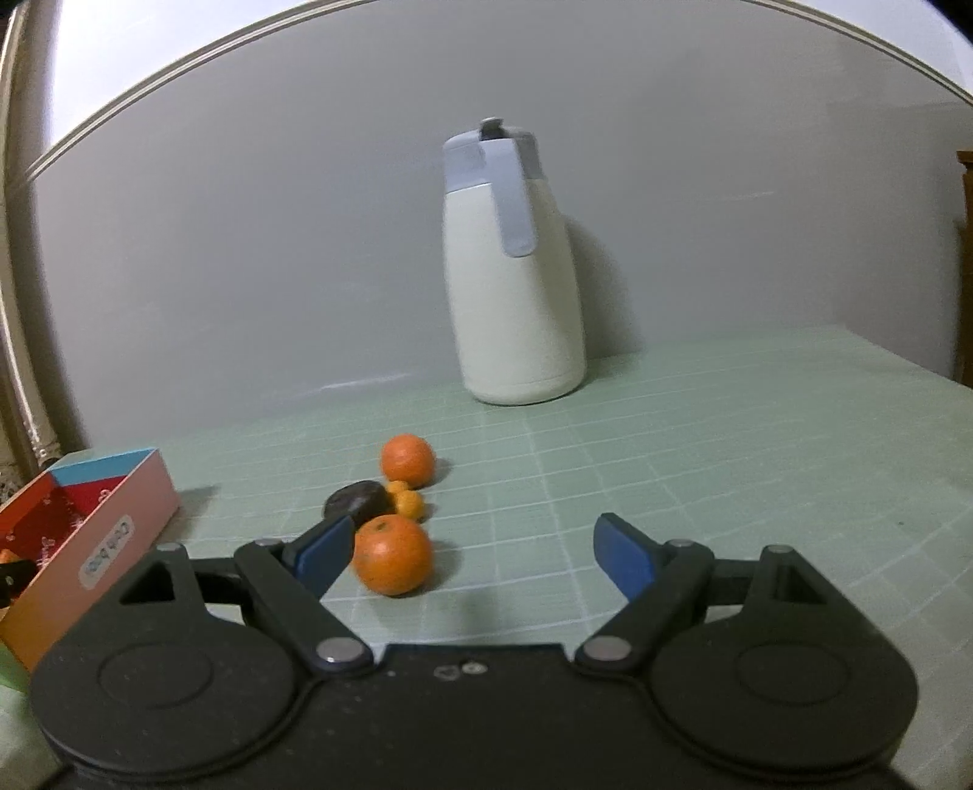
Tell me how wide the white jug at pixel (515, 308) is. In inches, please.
4.9 in
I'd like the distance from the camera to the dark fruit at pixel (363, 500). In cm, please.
26.2 cm
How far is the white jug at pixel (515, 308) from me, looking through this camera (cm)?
40.4 cm
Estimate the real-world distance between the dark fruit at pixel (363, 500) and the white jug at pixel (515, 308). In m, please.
0.229 m
